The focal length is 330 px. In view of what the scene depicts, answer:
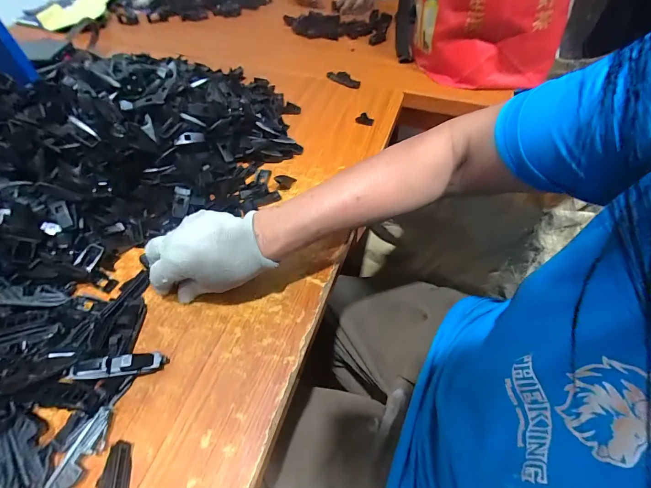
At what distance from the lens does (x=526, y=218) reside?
0.42m

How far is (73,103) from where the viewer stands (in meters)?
0.41

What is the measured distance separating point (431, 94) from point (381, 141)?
0.19 meters

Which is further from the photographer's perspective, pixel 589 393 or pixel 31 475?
pixel 31 475

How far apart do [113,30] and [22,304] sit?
32.42 inches

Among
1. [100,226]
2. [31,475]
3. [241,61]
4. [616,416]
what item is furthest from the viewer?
[241,61]

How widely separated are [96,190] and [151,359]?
0.22 m

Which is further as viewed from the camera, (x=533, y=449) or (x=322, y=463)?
(x=322, y=463)

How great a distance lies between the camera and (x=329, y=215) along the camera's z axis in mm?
328

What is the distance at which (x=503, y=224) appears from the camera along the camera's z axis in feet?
1.50

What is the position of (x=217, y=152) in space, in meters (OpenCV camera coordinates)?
(-0.159, -0.135, 0.488)

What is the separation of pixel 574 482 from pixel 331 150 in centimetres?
47.7

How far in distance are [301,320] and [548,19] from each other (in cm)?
64.8

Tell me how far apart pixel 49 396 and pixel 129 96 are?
0.36m

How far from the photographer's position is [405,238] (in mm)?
583

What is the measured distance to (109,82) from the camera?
0.43 m

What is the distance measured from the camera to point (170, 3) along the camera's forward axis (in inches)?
33.83

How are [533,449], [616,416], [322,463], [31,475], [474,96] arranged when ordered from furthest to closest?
[474,96], [322,463], [31,475], [533,449], [616,416]

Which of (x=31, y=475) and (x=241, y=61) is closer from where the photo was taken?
(x=31, y=475)

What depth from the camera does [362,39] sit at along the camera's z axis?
0.80m

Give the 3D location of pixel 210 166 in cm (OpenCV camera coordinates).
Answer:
(-16.5, -11.1, 47.3)

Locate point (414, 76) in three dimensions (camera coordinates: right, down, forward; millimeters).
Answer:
(183, -346, 681)

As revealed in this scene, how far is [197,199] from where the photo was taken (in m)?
0.43
